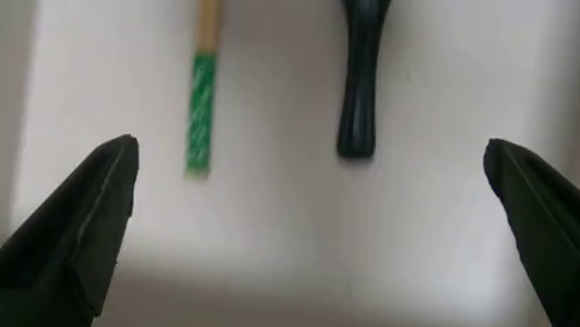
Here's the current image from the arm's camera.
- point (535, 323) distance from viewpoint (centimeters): 27.1
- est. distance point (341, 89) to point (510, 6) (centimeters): 10.9
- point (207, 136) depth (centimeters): 27.8
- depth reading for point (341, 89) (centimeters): 27.8
